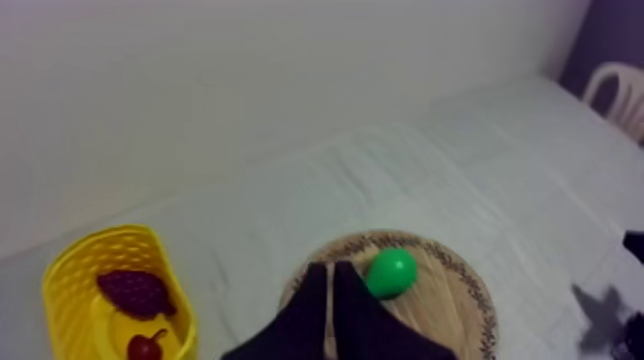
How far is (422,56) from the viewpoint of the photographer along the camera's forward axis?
0.704 metres

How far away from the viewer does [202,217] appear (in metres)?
0.634

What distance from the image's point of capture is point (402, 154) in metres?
0.745

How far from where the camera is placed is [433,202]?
657 millimetres

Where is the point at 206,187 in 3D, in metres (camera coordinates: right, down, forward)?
(-0.208, 0.007, 0.649)

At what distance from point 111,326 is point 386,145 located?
618 millimetres

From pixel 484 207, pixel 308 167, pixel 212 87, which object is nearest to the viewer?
pixel 212 87

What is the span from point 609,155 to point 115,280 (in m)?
1.098

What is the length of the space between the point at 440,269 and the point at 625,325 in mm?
370

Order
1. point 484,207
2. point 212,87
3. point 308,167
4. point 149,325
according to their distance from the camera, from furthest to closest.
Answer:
1. point 308,167
2. point 484,207
3. point 212,87
4. point 149,325

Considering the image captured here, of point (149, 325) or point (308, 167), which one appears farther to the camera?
point (308, 167)

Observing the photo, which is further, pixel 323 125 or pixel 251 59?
pixel 323 125

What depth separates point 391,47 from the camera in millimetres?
651

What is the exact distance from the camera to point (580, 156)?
73.6 cm

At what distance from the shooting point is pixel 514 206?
64.1 centimetres

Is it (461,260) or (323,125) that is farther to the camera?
(323,125)

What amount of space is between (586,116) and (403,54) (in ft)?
2.084

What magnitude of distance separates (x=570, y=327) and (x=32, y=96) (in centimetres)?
87.1

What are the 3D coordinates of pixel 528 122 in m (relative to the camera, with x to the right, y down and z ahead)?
(0.523, -0.155, 0.825)

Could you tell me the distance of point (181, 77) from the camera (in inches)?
19.50

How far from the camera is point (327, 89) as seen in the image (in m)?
0.644

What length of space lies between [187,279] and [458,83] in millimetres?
715

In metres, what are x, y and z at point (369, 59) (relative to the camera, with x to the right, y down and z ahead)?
(0.087, -0.225, 0.647)
